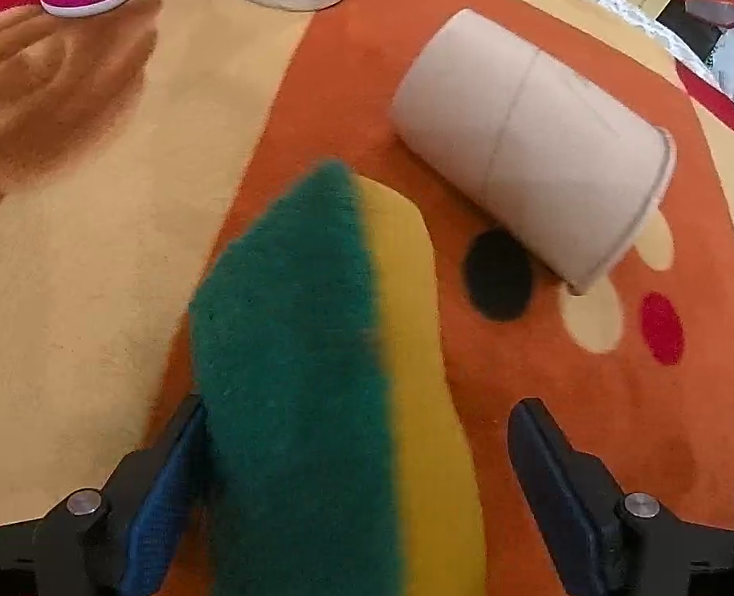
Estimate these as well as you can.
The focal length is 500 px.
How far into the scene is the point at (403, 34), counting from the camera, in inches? Estimated at 8 in.
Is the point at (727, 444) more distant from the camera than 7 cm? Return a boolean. true
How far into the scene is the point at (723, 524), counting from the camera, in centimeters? Approximately 15 cm.
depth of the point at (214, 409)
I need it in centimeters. 10 cm or so.
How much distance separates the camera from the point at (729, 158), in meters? I'd estimate 0.27 m.
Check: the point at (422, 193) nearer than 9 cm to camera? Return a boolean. false
